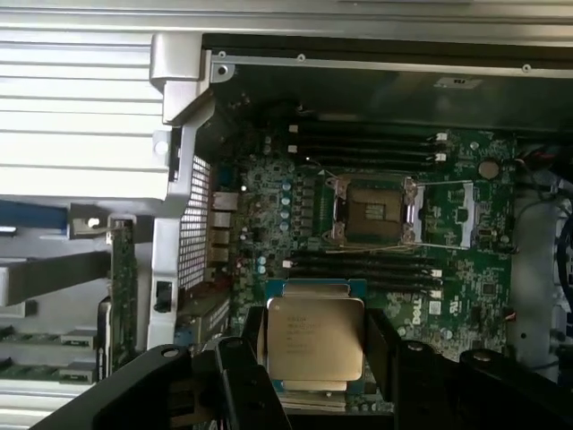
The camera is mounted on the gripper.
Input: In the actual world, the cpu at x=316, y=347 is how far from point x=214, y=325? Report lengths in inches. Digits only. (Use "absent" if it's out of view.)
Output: 7.8
